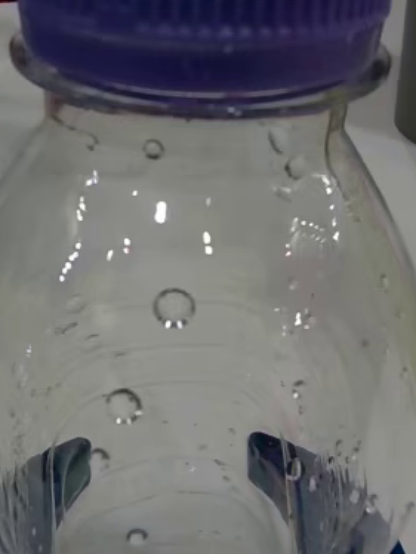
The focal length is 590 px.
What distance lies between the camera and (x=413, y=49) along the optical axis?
1.507ft

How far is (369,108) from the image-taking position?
54.7 cm

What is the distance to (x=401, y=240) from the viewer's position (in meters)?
0.379

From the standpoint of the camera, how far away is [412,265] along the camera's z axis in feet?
1.166

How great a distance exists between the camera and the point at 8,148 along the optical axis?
476 mm

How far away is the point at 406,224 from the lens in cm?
39.3

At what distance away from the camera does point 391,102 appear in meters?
0.558

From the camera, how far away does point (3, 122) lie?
0.516 m
